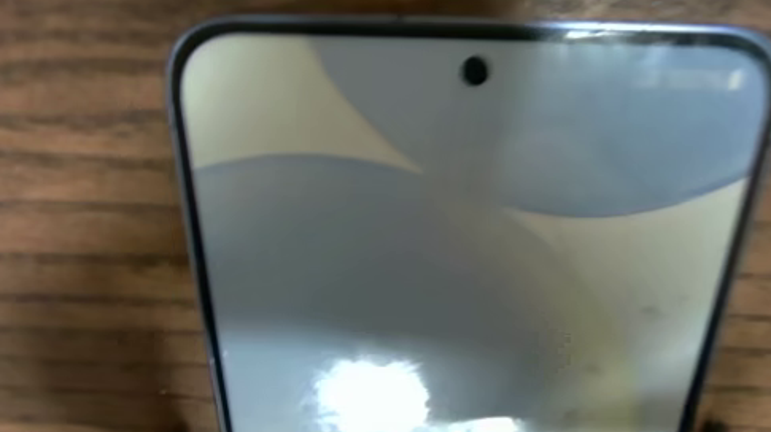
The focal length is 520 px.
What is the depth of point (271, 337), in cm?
8.5
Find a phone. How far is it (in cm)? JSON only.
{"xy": [471, 183], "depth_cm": 7.5}
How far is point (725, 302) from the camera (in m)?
0.08
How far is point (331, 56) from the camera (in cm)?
6.8
